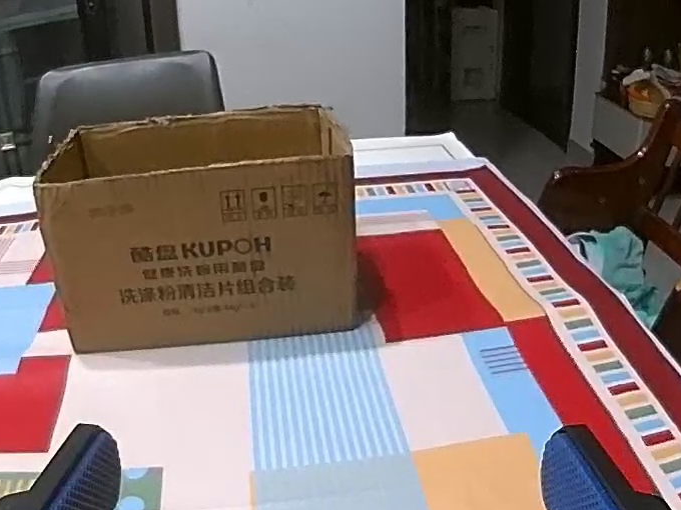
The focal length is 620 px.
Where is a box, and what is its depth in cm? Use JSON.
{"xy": [201, 229], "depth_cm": 43.4}
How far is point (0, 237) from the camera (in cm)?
69.2
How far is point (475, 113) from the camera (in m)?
3.54
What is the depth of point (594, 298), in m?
0.52
